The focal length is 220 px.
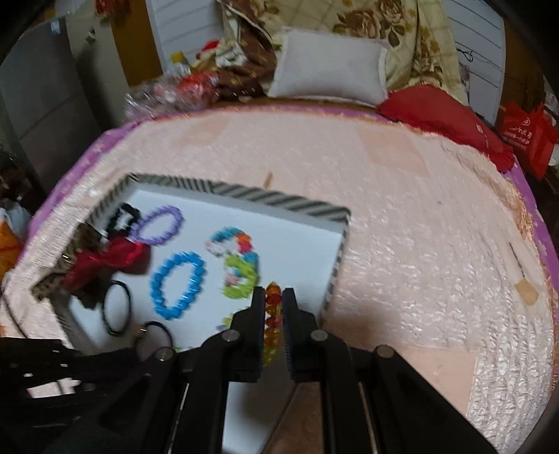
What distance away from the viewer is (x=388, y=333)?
138 millimetres

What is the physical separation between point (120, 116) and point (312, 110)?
1.559m

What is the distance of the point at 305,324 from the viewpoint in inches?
3.49

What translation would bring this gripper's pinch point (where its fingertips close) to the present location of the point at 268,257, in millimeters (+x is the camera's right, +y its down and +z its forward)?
(-3, -19, 64)

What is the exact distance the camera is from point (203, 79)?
0.643 m

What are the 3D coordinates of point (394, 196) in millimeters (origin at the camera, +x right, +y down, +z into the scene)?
(152, -51, 226)

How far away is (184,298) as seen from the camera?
0.565 ft

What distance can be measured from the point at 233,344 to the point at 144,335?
140mm

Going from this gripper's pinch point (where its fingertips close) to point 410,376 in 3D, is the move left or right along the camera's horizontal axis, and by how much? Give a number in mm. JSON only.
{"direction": "right", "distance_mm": 47}

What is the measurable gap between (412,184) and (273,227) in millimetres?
200

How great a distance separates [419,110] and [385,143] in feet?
0.749

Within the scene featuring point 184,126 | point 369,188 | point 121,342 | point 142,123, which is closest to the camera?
point 121,342

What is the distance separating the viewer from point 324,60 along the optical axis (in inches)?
20.73

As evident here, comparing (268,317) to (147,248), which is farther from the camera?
(147,248)

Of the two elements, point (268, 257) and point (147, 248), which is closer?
point (268, 257)

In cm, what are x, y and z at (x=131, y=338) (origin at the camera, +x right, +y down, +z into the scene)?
(-13.1, 9.4, 15.5)

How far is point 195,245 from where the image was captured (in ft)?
0.697

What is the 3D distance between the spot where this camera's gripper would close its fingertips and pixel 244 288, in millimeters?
51

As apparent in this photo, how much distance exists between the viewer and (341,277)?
0.175m

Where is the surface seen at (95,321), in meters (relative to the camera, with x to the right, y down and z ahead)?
(-0.194, 0.092, 0.166)

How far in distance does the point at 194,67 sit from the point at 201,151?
27.53 inches

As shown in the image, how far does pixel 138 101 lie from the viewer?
23.36 inches

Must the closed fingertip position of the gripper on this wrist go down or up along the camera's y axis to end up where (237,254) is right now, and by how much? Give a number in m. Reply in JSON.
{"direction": "up", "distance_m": 0.022}

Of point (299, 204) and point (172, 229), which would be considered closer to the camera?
point (299, 204)

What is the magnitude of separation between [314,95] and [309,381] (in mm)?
744

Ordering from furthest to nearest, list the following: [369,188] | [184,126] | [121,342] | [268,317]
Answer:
[184,126] > [369,188] > [121,342] > [268,317]

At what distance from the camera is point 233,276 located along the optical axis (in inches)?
7.18
